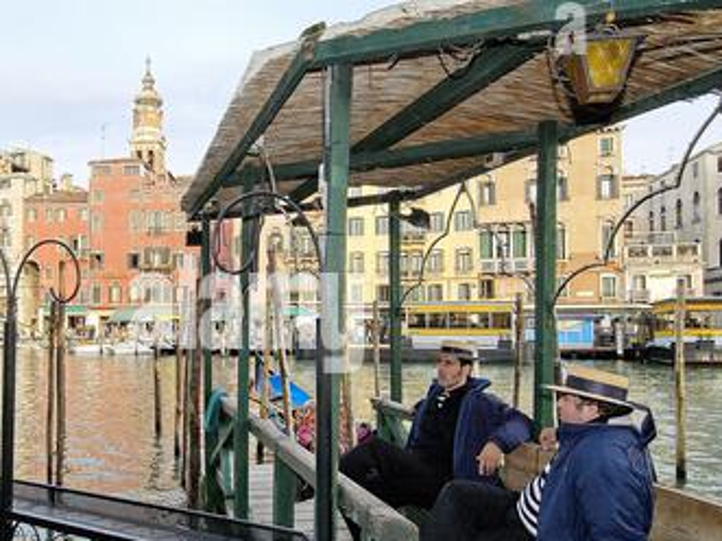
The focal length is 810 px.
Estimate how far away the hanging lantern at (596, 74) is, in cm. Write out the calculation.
Opposite edges: (563, 65), (633, 65)
Actual size ≈ 25.4 cm
Size in the image = 633 − 563 = 70 px
Distance = focal length × actual size ÷ size in the image = 810 × 25.4 ÷ 70 = 293.9 cm
